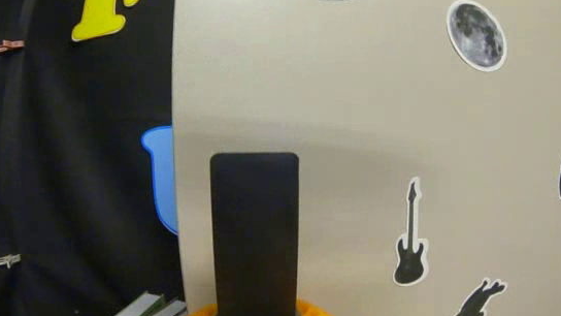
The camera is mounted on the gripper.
Operator: Estimate depth: the cabinet door @ [377, 137].
[a] 13.3 cm
[b] 3.1 cm
[c] 27.8 cm
[d] 6.4 cm
Robot: a
Operator: How far is pixel [494, 224] from me, looking through this camera?
[a] 61.7 cm
[b] 13.2 cm
[c] 6.1 cm
[d] 28.5 cm
Robot: b
Operator: I'm checking: pixel [425, 195] further than 20 cm from the camera?
[a] No
[b] Yes
Robot: a
Operator: How far off is pixel [22, 206] from whoever took this picture?
[a] 73.2 cm
[b] 51.5 cm
Robot: a
Operator: What's the distance to pixel [421, 122] from the camera position?
[a] 6.2 cm
[b] 13.2 cm
[c] 9.0 cm
Robot: b
Operator: Determine the distance from pixel [104, 54] to the cabinet door @ [377, 137].
[a] 58.0 cm
[b] 83.5 cm
Robot: b
Operator: Say which is nearer to the lens: pixel [104, 54] or pixel [198, 6].
[a] pixel [198, 6]
[b] pixel [104, 54]
Robot: a
Operator: What is the distance between the camera and pixel [479, 278]?
[a] 13.3 cm
[b] 7.3 cm
Robot: a
